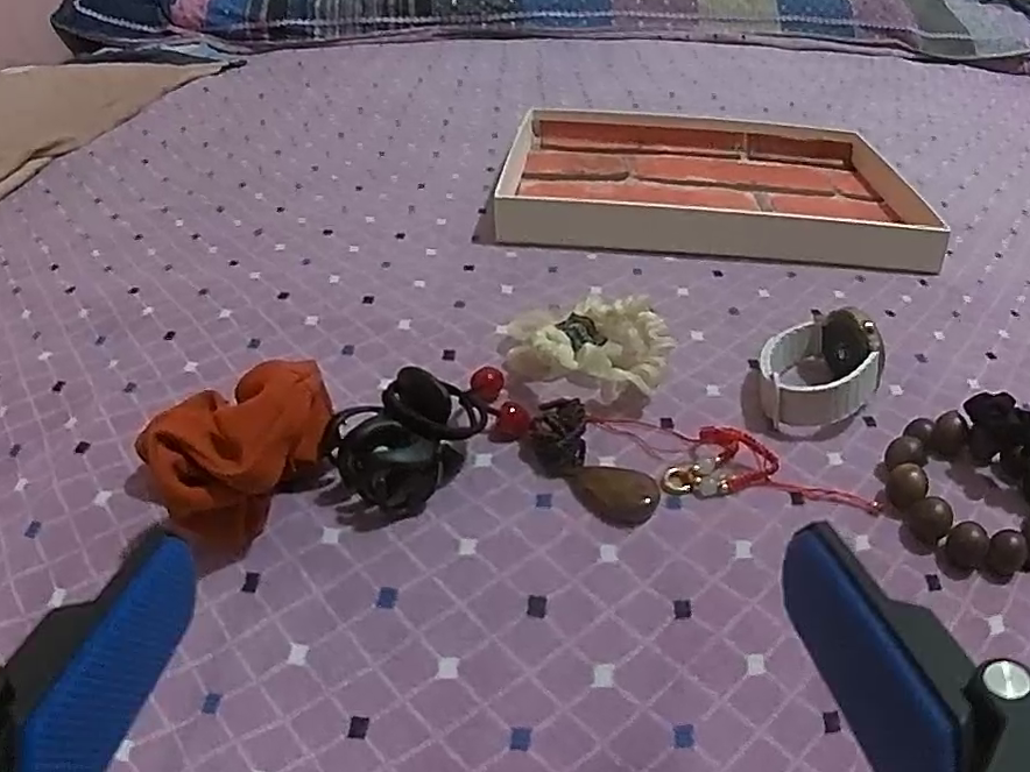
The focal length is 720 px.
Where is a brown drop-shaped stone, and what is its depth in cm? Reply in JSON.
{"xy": [622, 497], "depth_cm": 27.0}
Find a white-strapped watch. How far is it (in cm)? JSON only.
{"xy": [848, 349], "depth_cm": 32.9}
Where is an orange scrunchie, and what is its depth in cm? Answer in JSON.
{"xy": [214, 455], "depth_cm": 23.0}
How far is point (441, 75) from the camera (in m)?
0.954
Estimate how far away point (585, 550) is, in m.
0.258
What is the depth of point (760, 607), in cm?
23.2
